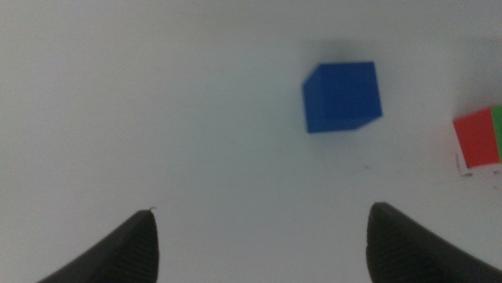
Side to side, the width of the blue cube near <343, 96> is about 7 centimetres.
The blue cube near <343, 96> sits 30 centimetres from the camera.
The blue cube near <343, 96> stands 5 centimetres high.
